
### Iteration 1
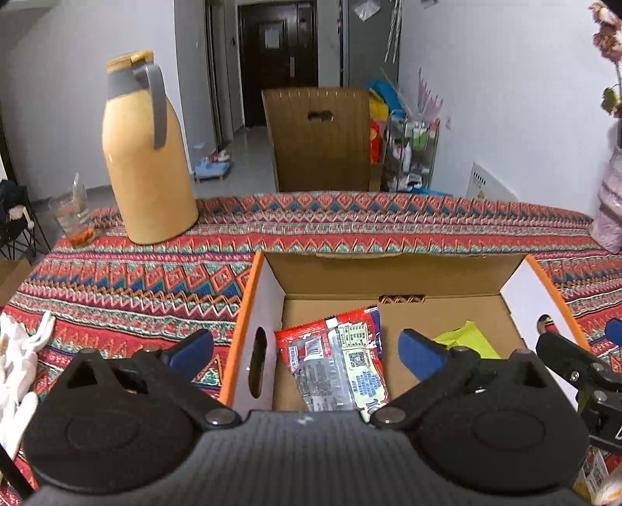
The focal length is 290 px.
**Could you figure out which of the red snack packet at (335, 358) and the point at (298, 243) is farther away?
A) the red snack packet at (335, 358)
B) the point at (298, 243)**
B

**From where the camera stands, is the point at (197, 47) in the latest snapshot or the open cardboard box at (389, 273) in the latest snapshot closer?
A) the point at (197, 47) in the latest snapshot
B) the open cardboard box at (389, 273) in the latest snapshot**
B

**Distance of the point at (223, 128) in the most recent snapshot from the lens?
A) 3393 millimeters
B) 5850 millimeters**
A


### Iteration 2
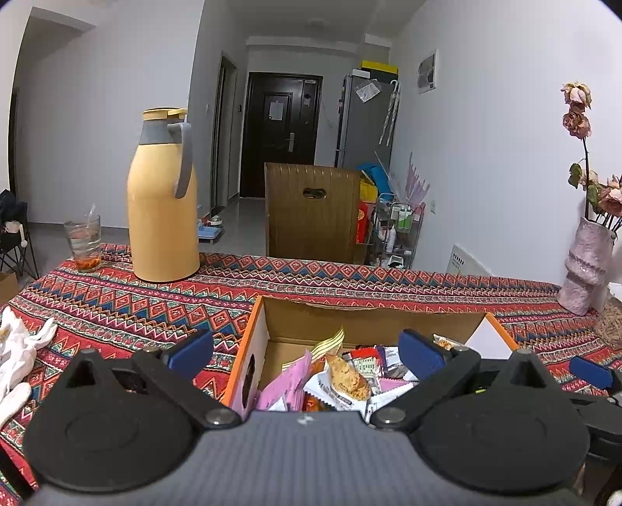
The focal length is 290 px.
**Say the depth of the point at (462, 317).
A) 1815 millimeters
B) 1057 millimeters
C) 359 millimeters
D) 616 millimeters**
C

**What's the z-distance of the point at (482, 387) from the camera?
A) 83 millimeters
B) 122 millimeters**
A

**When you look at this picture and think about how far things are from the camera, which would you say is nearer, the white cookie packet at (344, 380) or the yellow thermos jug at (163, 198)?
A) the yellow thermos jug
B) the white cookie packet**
B

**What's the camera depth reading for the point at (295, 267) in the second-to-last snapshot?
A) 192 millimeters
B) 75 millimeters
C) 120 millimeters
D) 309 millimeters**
D

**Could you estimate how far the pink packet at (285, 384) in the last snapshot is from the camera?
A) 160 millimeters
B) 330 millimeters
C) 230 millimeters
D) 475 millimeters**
C

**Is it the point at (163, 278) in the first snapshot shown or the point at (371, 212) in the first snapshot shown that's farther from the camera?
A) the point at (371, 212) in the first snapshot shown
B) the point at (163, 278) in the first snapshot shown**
A

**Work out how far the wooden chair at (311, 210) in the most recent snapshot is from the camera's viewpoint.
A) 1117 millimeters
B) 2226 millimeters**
A

